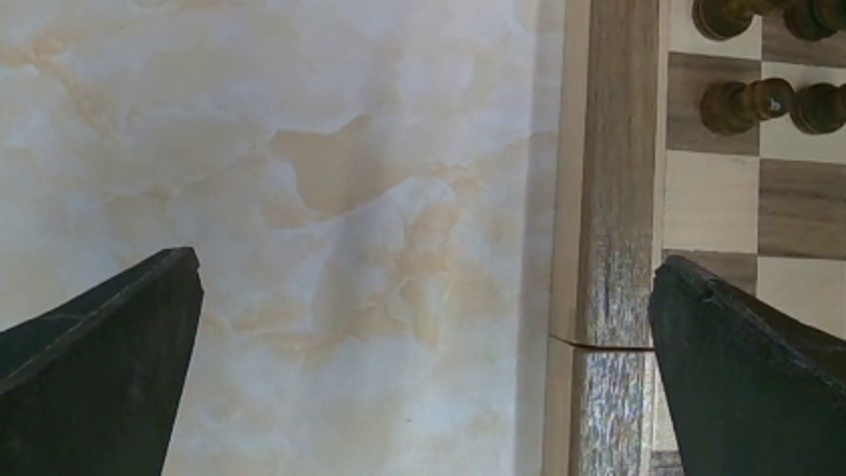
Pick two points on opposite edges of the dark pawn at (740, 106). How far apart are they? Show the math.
Actual size ≈ 2.7 cm
Endpoints: (700, 110), (790, 103)
Apparent size = √((790 − 700)² + (110 − 103)²) = 90 px
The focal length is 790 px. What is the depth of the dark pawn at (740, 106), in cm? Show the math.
Distance = focal length × actual size / apparent size = 790 × 2.7 / 90 = 23.7 cm
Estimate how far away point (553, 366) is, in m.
0.242
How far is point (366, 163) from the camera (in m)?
0.244
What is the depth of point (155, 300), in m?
0.127
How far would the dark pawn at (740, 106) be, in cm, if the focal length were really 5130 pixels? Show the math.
Distance = focal length × actual size / apparent size = 5130 × 2.7 / 90 = 153.9 cm
